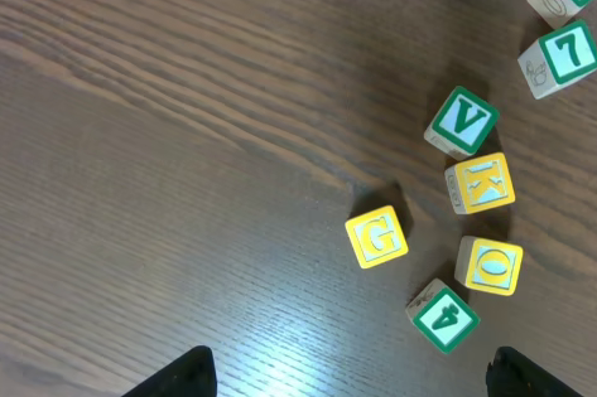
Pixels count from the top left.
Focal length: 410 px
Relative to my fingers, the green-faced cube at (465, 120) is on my right.
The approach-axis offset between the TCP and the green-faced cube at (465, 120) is 6.6 inches.
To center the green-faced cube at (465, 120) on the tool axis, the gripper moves 2.7 inches to the right and 0.9 inches up.
